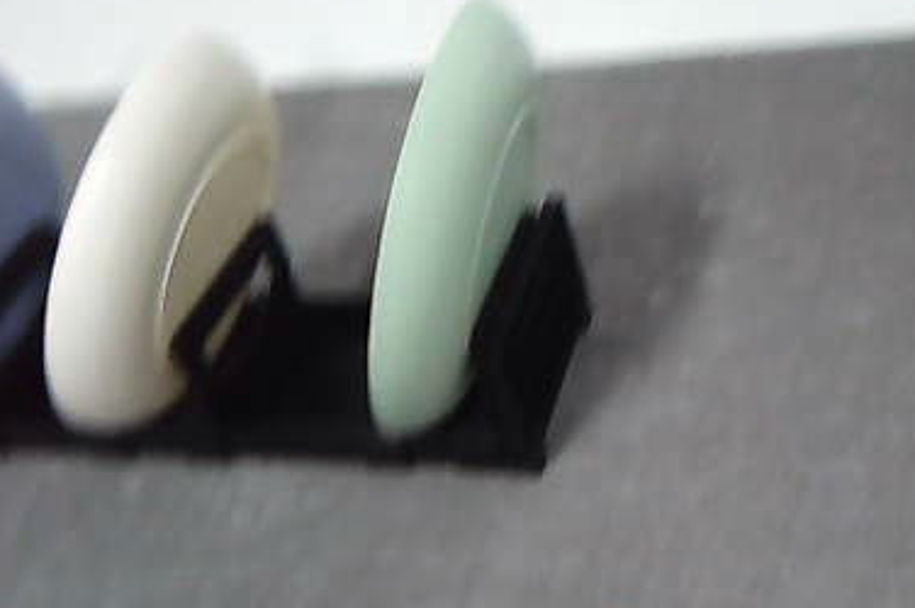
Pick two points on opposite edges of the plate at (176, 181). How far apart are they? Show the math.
Real span ≈ 18.1 cm
Edges: (65, 422), (239, 60)
Apparent span = √((239 - 65)² + (422 - 60)²) = 402 px
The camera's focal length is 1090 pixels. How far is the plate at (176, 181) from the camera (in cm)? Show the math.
Depth = focal length × real span / apparent span = 1090 × 18.1 / 402 = 49.1 cm
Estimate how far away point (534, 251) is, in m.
0.505
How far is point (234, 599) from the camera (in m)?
0.495
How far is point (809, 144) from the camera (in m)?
0.661
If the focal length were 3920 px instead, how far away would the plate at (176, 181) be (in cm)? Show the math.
Depth = focal length × real span / apparent span = 3920 × 18.1 / 402 = 176.5 cm
